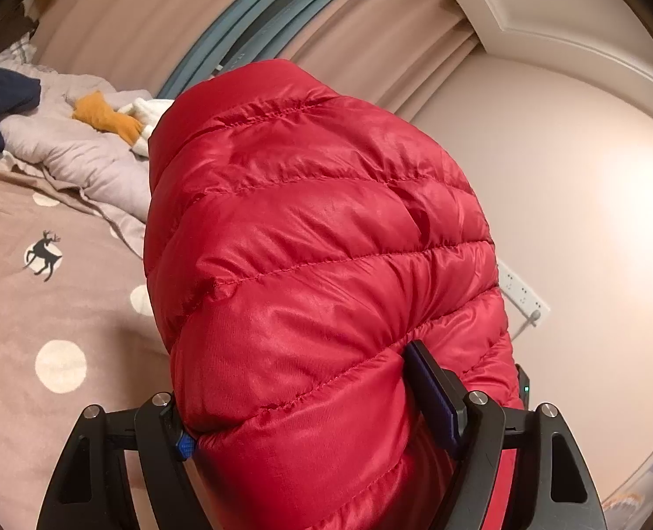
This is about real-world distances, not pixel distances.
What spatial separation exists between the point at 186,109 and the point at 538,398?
114.4cm

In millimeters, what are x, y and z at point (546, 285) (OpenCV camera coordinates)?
(849, 69, 792)

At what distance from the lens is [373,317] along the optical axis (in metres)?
0.087

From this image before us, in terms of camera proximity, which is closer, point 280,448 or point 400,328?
point 280,448

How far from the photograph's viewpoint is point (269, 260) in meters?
0.080

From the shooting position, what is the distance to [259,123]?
10.6cm

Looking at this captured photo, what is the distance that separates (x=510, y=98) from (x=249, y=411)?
1.828 meters

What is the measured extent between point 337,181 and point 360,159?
17 mm

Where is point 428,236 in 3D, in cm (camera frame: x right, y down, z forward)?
(4.3, -1.2, 10.7)

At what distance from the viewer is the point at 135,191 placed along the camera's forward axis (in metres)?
0.417

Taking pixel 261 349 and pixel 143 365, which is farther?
pixel 143 365

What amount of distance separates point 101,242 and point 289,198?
0.452 metres

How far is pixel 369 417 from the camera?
0.076m

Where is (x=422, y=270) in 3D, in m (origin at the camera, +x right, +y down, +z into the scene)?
(0.038, 0.002, 0.102)

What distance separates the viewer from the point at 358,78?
4.083ft

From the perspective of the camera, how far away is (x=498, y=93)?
3.795 ft

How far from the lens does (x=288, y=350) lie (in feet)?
0.233

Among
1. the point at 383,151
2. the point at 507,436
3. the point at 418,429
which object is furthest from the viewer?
the point at 383,151

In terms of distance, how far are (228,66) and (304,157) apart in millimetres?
1352

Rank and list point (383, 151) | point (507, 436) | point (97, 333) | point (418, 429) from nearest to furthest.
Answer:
1. point (507, 436)
2. point (418, 429)
3. point (383, 151)
4. point (97, 333)

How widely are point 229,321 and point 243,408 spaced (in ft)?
0.079

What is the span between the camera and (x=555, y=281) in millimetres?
770

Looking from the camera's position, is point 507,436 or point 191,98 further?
point 191,98
